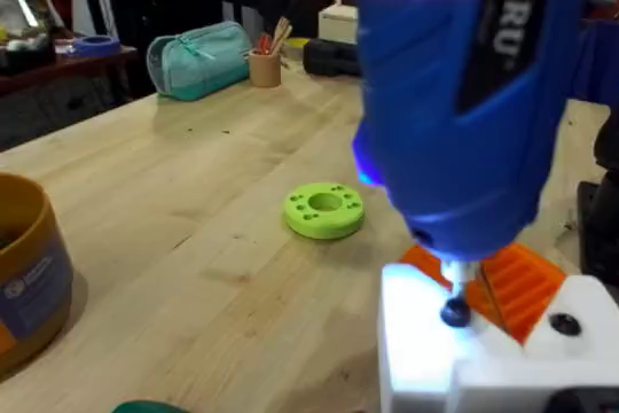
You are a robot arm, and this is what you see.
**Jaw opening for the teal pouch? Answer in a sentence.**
Measured across, the teal pouch comes to 11.6 cm.

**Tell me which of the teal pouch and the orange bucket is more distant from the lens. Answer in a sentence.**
Between the teal pouch and the orange bucket, the more distant from the lens is the teal pouch.

